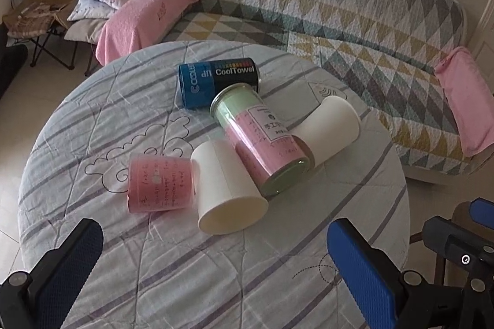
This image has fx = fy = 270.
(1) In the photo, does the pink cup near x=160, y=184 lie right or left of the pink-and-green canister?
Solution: left
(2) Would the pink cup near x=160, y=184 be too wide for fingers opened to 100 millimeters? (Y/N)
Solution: N
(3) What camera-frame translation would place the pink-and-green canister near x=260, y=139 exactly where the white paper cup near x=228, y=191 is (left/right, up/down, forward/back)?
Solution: 39 millimeters left, 50 millimeters down, 48 millimeters back
